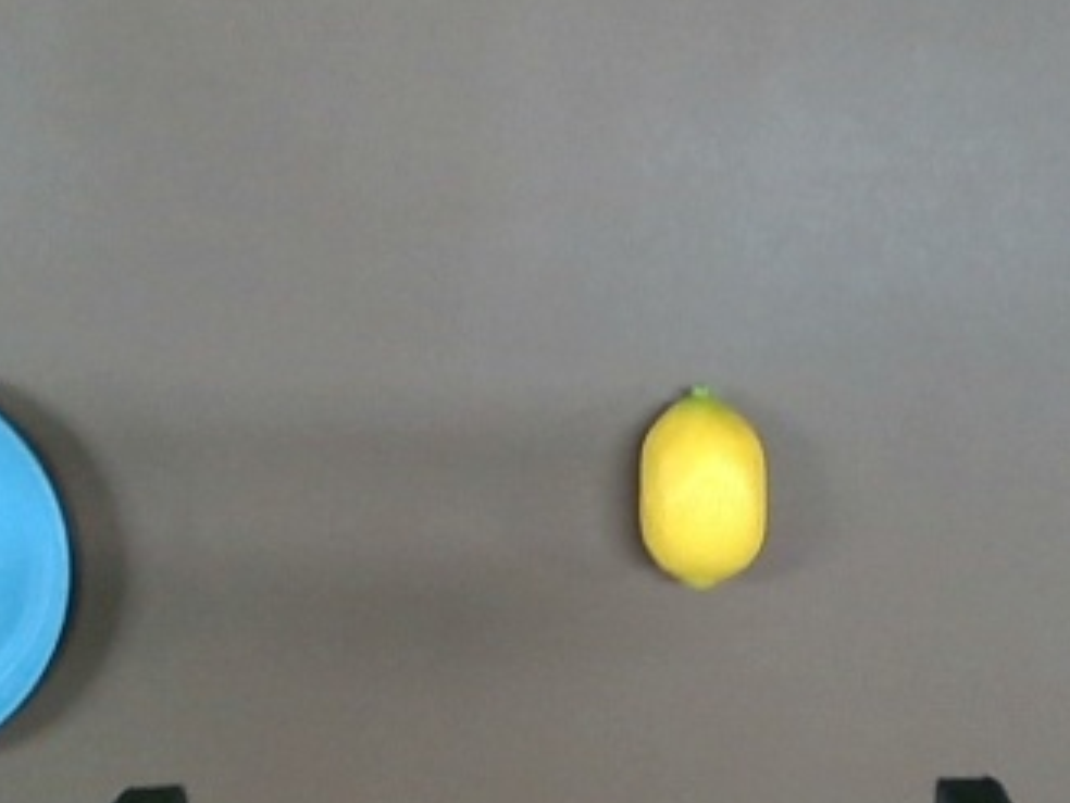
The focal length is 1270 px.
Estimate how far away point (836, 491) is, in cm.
62.0
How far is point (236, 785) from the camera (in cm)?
62.9
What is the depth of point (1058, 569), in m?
0.62
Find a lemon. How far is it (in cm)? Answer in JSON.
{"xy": [703, 461], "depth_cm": 56.2}
